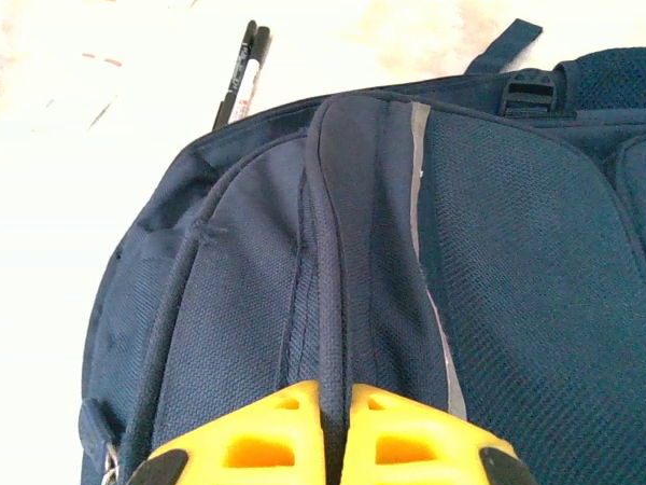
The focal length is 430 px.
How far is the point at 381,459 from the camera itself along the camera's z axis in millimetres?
69

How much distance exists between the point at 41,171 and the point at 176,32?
186mm

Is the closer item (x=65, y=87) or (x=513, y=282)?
(x=513, y=282)

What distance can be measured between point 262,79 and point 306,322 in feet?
1.035

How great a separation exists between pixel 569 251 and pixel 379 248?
9.8 cm

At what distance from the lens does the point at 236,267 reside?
0.419ft

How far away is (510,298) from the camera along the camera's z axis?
16.2 cm

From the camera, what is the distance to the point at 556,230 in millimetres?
189

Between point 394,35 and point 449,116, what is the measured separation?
20.9 centimetres

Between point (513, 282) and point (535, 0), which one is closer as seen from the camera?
point (513, 282)

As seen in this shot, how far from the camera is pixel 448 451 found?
0.209ft

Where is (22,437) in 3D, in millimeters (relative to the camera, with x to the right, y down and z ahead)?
(-195, 126, 270)

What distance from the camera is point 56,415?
0.897ft

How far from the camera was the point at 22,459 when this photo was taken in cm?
26.4

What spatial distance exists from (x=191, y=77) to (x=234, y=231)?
311 millimetres

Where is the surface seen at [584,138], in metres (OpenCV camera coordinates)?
(0.149, -0.059, 0.240)

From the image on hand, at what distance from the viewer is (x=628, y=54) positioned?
244 mm

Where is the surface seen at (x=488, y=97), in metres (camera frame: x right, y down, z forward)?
(0.104, -0.091, 0.265)

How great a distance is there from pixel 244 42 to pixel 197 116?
8.7 cm

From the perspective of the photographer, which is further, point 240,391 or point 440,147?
point 440,147

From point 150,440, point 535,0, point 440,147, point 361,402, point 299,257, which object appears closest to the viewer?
point 361,402

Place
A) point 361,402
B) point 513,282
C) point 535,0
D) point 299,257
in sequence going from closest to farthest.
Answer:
point 361,402
point 299,257
point 513,282
point 535,0

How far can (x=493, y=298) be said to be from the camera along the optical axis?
160mm
